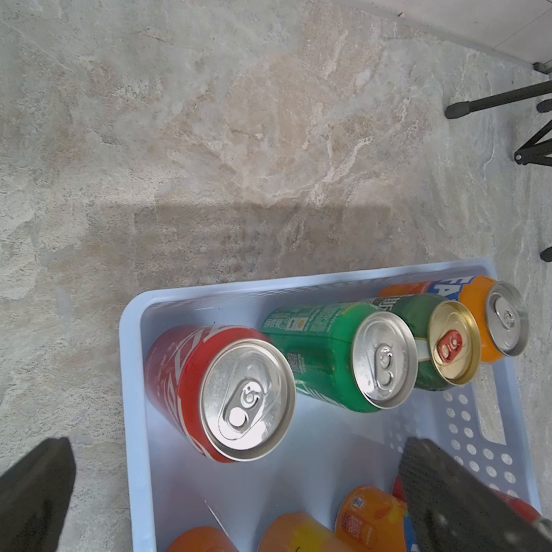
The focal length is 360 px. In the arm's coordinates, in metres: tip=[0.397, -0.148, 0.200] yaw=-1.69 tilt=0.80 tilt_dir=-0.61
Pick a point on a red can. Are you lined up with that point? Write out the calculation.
Red can: pixel (219, 382)
Going straight down, the gripper lands at: (126, 376)
Error right in the image ≈ 0.025 m
Error up in the image ≈ 0.007 m
Image right, in the arm's axes = (cos(yaw), sin(yaw)) = (cos(-1.69), sin(-1.69)) = (-0.119, -0.993)
Image up, in the arm's axes = (-sin(yaw), cos(yaw)) = (0.993, -0.119)
Move = error right * image right + error up * image up = 0.025 * (-0.119, -0.993) + 0.007 * (0.993, -0.119) = (0.004, -0.026) m
New position = tip + move = (0.397, -0.148) + (0.004, -0.026) = (0.401, -0.174) m
Distance to move = sqrt(0.004^2 + (-0.026)^2) = 0.026 m
Lined up (within 0.02 m)? 0.026 >= 0.02, so no
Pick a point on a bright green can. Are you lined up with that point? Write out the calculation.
Bright green can: pixel (347, 346)
Going straight down, the gripper lands at: (126, 376)
Error right in the image ≈ 0.106 m
Error up in the image ≈ 0.021 m
Image right, in the arm's axes = (cos(yaw), sin(yaw)) = (cos(-1.69), sin(-1.69)) = (-0.119, -0.993)
Image up, in the arm's axes = (-sin(yaw), cos(yaw)) = (0.993, -0.119)
Move = error right * image right + error up * image up = 0.106 * (-0.119, -0.993) + 0.021 * (0.993, -0.119) = (0.008, -0.108) m
New position = tip + move = (0.397, -0.148) + (0.008, -0.108) = (0.405, -0.256) m
Distance to move = sqrt(0.008^2 + (-0.108)^2) = 0.108 m
Lined up (within 0.02 m)? 0.108 >= 0.02, so no
